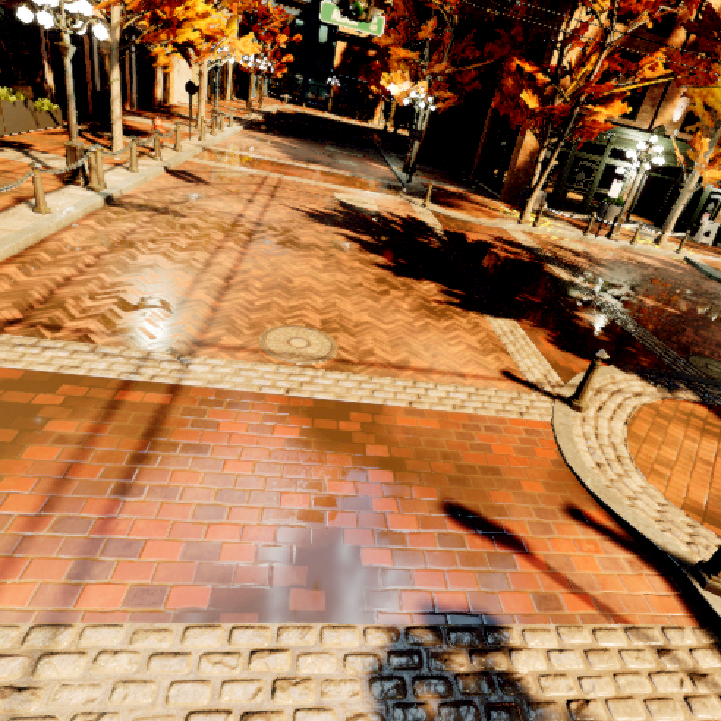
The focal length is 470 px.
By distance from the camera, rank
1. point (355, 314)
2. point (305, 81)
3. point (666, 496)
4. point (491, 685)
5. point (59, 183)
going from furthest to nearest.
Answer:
point (305, 81) → point (59, 183) → point (355, 314) → point (666, 496) → point (491, 685)

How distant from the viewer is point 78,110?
18224 millimetres

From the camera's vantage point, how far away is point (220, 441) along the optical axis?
4554 mm

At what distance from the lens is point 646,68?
13.6m

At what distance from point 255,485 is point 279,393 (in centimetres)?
137

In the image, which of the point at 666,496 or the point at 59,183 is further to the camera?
the point at 59,183

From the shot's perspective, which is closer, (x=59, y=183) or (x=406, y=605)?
(x=406, y=605)

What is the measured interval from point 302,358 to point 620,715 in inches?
177

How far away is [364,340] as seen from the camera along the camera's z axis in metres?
6.78

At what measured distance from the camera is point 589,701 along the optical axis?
3072 millimetres

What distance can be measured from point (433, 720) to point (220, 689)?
125cm

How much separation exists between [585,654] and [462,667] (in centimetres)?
94

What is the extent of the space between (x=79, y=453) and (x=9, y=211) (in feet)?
20.8

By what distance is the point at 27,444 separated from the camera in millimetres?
4164

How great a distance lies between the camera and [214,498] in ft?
13.1

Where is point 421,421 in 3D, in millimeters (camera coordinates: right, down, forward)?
(707, 676, 5339)

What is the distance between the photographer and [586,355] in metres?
7.69

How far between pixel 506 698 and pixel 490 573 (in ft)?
2.86

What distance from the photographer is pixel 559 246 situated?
1462 centimetres

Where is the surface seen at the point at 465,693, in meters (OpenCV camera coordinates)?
(0.66, 2.06, 3.01)

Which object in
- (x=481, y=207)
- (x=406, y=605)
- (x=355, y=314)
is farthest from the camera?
(x=481, y=207)

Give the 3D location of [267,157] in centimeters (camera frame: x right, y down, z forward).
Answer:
(-369, -819, 1867)

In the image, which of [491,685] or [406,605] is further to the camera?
[406,605]
